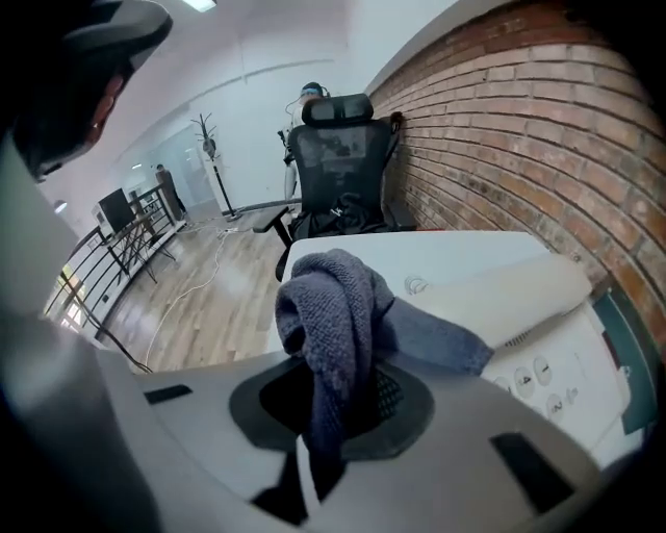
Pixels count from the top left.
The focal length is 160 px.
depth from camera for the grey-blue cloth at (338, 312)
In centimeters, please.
7.1 centimeters.
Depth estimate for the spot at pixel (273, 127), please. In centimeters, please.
177.6 centimeters.
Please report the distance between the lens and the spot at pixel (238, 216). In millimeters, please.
2494 millimeters.
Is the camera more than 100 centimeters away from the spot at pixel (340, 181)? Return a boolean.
False
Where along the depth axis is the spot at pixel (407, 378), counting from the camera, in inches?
2.4 inches.
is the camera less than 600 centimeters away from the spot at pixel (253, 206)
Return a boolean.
True
